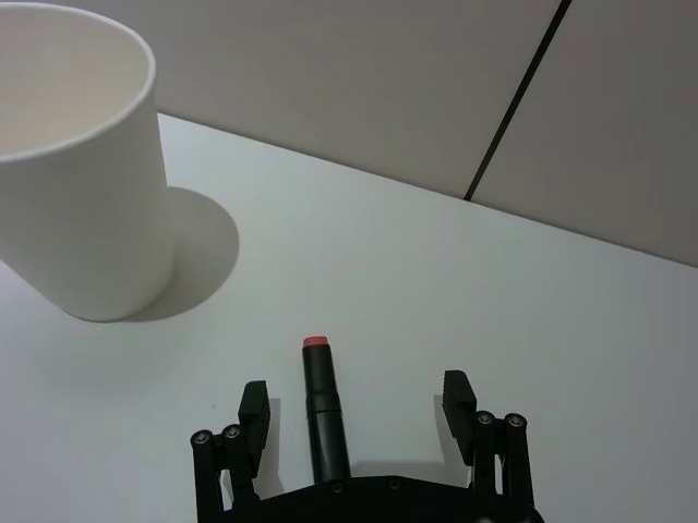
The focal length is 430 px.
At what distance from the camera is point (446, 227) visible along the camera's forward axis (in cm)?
26.4

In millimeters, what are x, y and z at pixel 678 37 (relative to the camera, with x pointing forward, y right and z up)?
(175, 136, 92)

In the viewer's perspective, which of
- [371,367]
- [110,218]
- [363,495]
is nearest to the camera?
[363,495]

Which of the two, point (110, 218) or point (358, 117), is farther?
point (358, 117)

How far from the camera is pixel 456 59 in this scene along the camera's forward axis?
0.691 ft

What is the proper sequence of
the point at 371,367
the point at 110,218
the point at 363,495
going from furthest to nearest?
1. the point at 371,367
2. the point at 110,218
3. the point at 363,495

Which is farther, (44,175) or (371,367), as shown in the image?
(371,367)

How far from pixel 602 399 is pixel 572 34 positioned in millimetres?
174

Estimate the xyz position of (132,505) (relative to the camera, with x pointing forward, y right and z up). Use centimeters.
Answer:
(16.1, -8.1, -9.2)

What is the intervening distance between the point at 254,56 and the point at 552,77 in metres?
0.153

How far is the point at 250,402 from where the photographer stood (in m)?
0.155

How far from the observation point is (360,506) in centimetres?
10.6

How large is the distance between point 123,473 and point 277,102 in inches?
7.99

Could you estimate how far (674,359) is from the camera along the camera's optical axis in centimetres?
23.2

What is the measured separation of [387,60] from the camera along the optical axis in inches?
8.61

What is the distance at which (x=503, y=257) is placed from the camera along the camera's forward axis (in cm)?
25.6

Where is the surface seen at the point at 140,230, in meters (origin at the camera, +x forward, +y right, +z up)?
(0.167, -0.081, 0.012)

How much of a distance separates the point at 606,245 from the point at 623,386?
9.2 centimetres

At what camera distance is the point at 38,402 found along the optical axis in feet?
0.596

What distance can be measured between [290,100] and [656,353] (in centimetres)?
24.9

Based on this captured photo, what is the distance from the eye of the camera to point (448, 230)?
262 mm

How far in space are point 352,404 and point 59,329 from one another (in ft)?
0.464

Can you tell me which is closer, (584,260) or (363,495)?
(363,495)
